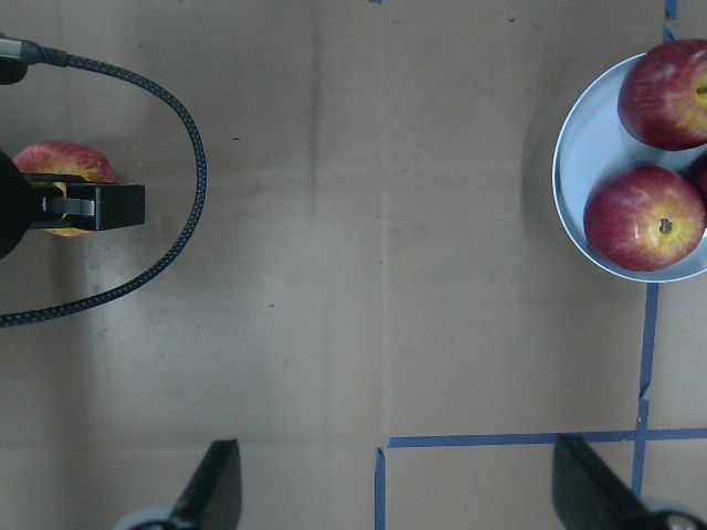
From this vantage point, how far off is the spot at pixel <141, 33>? Approx. 16 inches
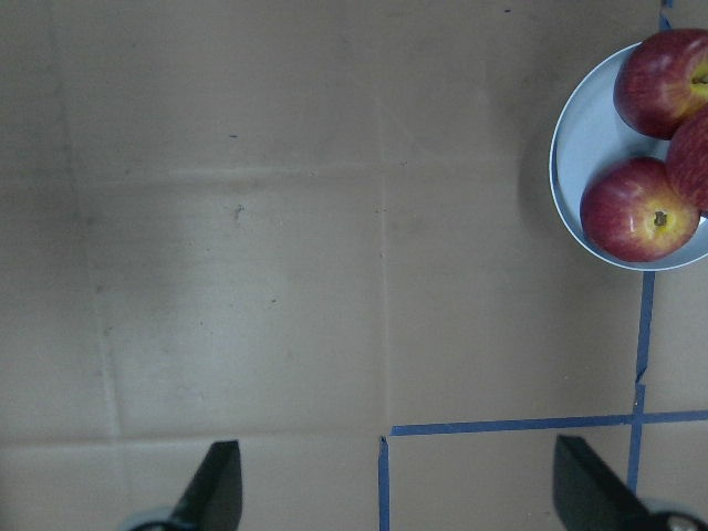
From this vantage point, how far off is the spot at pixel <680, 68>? Approx. 14 inches
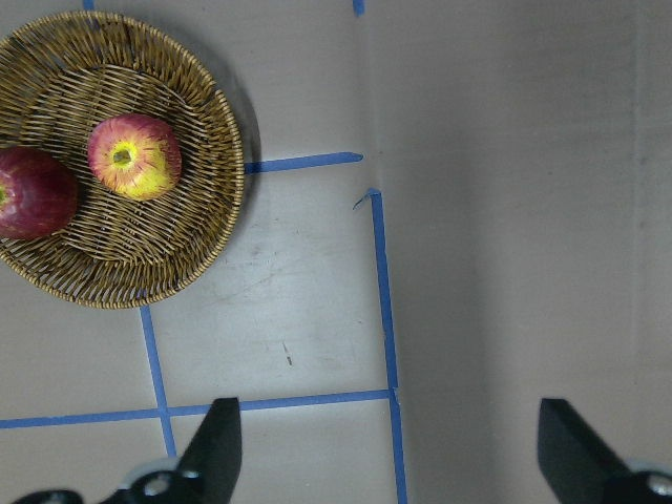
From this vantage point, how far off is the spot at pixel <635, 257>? Approx. 18 inches
